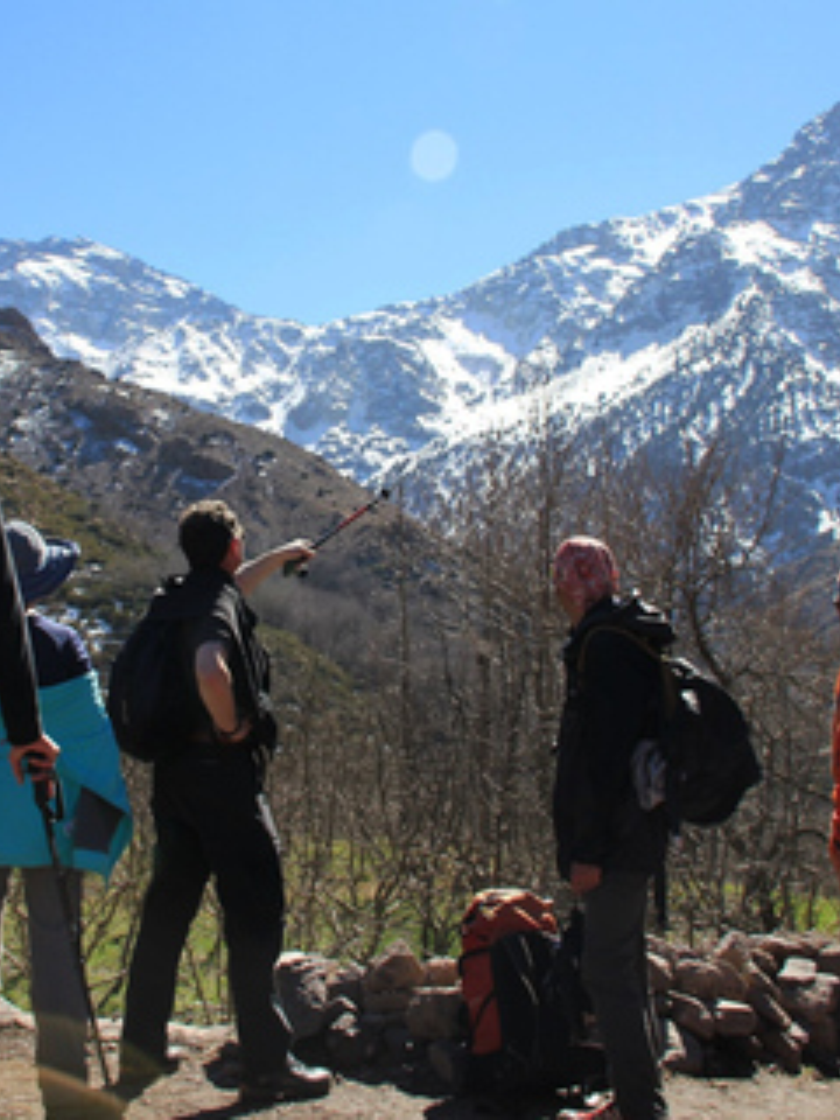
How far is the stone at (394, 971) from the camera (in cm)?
523.6
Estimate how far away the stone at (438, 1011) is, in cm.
502.3
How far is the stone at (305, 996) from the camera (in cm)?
523.2
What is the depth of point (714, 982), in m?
5.523
